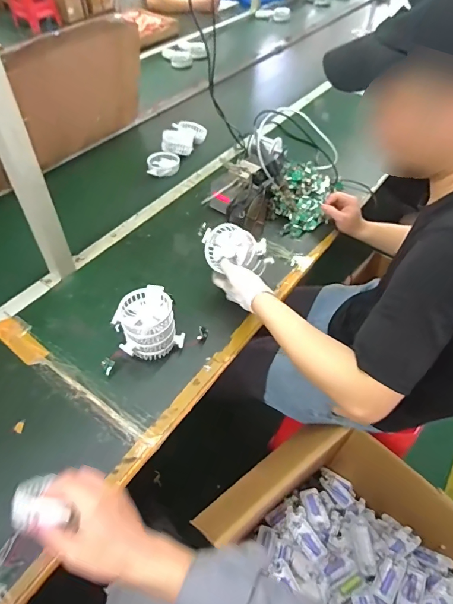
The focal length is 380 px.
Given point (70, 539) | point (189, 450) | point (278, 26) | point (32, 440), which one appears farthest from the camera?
point (278, 26)

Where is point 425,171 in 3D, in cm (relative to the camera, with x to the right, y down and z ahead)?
(30.6, -19.9, 60.9)

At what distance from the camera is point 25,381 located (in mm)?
650

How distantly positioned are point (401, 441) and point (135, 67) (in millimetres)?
1216

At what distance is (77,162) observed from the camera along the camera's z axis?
1160 millimetres

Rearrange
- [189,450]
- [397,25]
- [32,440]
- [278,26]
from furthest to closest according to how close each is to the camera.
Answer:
[278,26] > [189,450] > [32,440] > [397,25]

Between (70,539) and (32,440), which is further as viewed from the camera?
(32,440)

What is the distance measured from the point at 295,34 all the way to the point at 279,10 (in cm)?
30.5

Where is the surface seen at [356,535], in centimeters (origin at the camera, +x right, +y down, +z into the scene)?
(28.8, 51.8, 83.1)

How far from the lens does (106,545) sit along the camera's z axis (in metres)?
0.371

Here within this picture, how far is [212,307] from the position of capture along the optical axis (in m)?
0.760

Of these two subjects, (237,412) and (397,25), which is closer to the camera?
(397,25)

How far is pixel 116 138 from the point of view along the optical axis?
1251 millimetres

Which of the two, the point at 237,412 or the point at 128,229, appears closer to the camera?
the point at 128,229

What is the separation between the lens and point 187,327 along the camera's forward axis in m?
0.724

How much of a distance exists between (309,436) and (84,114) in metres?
1.005

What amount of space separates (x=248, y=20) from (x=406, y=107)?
6.012 ft

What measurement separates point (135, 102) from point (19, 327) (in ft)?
2.759

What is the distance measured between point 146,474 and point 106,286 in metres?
0.668

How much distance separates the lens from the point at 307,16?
2204 millimetres

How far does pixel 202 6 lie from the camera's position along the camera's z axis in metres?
2.114

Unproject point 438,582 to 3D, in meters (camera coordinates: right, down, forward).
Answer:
(0.436, 0.579, 0.772)

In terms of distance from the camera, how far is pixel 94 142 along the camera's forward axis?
1161 mm
